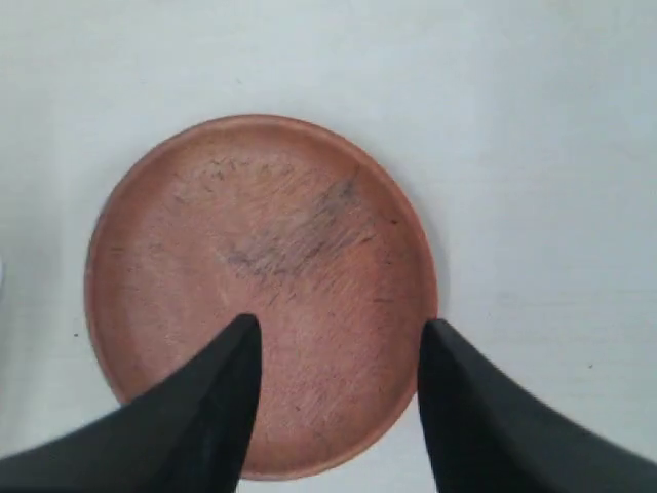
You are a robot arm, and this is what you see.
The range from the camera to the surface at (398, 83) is 20 cm.
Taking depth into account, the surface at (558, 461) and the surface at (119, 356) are 20 cm apart.
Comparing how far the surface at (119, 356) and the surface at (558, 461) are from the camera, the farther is the surface at (119, 356).
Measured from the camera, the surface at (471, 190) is 20 cm away.
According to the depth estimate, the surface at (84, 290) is 21 cm from the camera.
